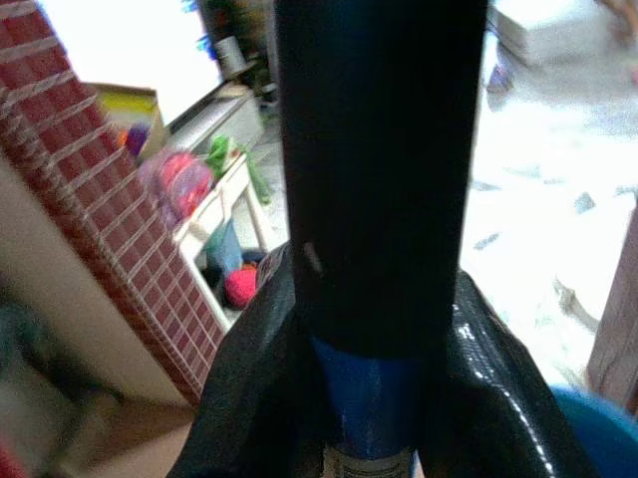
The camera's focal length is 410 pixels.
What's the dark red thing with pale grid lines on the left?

It's a wall or pillar covered in dark red tiles.

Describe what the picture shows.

A black cylindrical part of the gripper and shiny black plastic fill the middle, with a red-tiled pillar, a light table with colourful items and a pale floor with scattered litter behind.

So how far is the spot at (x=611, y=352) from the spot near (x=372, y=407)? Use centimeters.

90.0

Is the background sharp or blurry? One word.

Blurry

